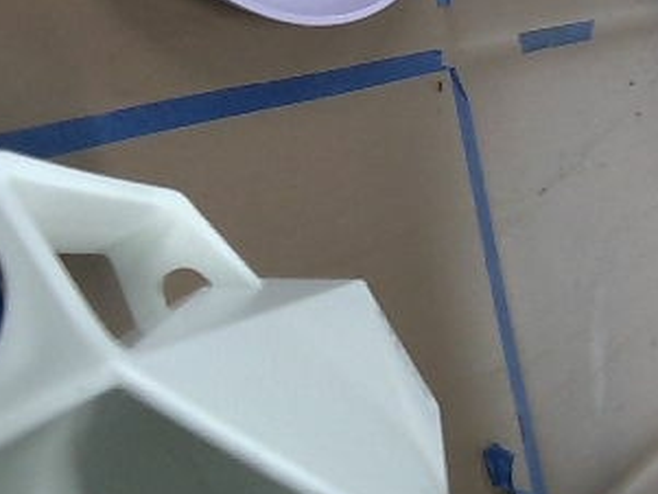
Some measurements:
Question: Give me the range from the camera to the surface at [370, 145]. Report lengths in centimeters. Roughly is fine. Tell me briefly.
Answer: In camera coordinates, the surface at [370, 145] has a depth of 41 centimeters.

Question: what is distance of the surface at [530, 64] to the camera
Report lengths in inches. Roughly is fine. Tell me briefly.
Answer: The surface at [530, 64] lies at roughly 20 inches from the camera.

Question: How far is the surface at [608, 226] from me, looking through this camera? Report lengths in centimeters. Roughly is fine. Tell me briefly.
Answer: The surface at [608, 226] appears at a camera distance of 55 centimeters.

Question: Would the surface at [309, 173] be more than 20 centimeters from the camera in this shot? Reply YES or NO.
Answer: YES

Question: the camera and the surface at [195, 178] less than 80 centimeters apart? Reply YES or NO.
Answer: YES

